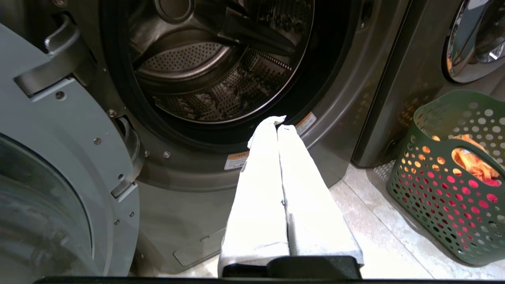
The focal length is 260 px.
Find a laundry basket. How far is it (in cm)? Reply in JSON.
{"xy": [456, 205], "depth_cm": 61.5}
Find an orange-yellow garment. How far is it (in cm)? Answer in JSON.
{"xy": [465, 158], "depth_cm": 57.7}
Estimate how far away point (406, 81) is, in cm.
65.3
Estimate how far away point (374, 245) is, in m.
0.75
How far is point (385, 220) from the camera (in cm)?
80.1
